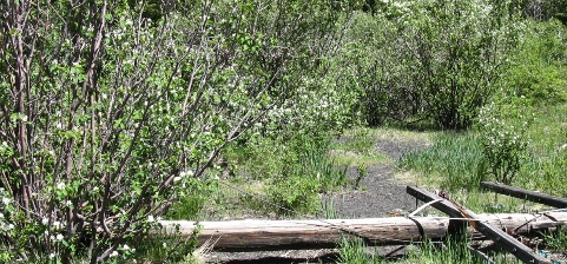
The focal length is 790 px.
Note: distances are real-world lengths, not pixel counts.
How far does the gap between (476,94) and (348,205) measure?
6.09 metres

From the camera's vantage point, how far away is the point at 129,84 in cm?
519

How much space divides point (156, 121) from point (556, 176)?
4916mm

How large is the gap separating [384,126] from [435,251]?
28.3 feet

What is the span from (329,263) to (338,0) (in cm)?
525

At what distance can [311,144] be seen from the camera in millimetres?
9954

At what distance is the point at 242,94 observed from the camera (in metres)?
6.01

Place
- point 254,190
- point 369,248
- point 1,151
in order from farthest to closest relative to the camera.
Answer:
point 254,190, point 369,248, point 1,151

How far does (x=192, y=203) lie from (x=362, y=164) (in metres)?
3.02

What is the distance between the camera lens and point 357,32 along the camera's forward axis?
52.1ft

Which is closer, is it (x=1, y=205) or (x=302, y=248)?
(x=1, y=205)

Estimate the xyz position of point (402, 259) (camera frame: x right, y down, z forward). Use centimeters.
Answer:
(101, 109, 662)

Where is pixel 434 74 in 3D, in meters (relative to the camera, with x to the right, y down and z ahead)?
(2.77, -1.05, 14.39)

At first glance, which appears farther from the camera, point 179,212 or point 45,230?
point 179,212

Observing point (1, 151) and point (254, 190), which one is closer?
point (1, 151)

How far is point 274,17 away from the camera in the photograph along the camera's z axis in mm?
11287

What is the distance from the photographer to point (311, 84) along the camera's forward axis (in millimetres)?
10006

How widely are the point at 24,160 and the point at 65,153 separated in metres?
0.27

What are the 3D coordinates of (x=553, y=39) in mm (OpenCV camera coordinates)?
(7824, -2683, 22615)

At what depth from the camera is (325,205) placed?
7.97 meters

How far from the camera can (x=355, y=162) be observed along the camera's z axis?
11096 millimetres

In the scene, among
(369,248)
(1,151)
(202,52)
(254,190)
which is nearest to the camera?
(1,151)

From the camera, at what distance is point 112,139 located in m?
5.48
